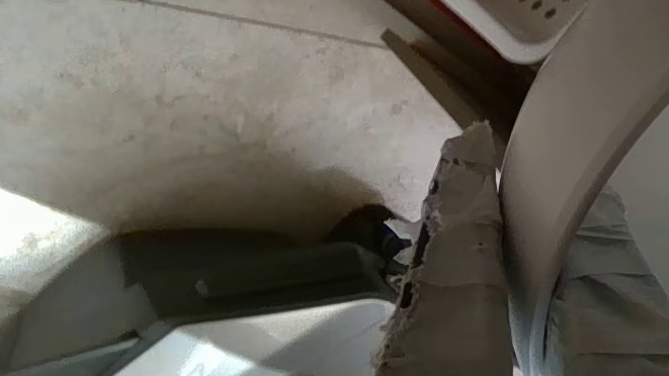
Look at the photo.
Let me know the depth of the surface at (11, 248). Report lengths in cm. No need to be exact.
70 cm.
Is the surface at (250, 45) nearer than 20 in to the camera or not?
No.
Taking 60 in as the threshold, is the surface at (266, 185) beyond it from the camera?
No.
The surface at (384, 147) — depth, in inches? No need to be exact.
29 in.
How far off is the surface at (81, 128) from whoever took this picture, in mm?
652 mm.
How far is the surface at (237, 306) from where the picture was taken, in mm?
512 mm.
